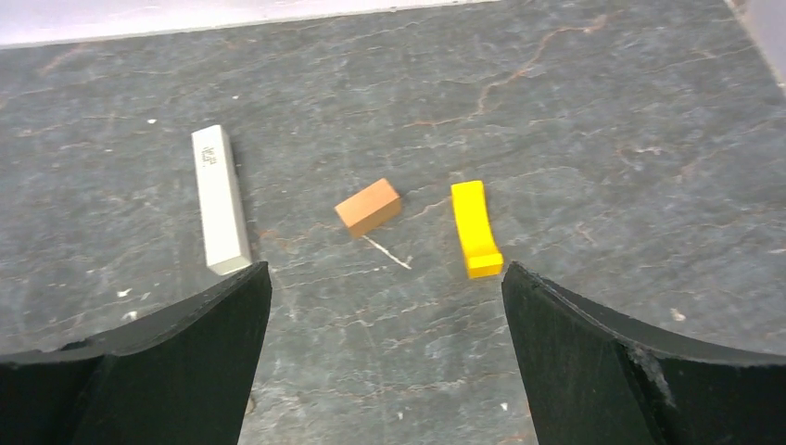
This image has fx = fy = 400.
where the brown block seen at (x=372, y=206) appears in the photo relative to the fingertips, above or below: Above.
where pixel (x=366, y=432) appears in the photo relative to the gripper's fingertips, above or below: Below.
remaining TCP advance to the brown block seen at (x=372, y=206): 0.14 m.
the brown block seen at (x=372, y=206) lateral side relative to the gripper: Left.
